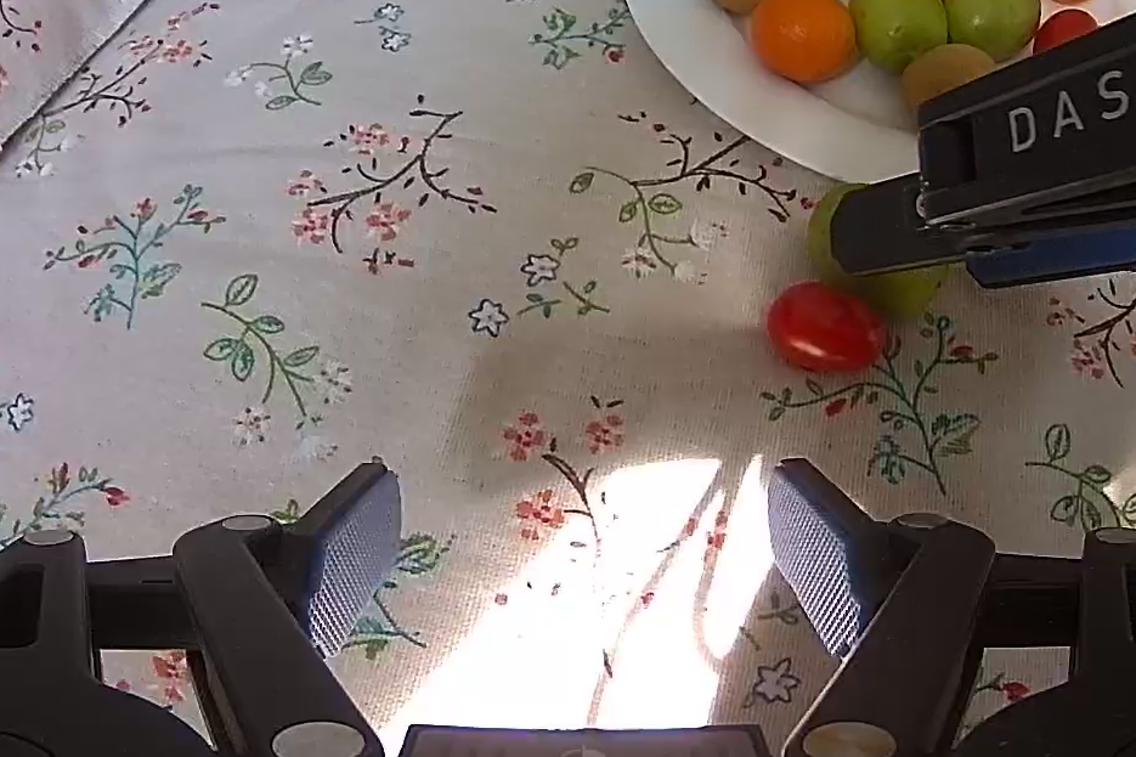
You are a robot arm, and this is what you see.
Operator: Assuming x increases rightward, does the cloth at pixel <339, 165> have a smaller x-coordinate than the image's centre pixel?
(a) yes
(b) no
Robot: a
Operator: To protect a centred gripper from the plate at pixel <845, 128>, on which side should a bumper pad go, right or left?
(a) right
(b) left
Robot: a
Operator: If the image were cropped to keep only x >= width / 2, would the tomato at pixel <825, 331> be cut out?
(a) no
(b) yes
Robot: a
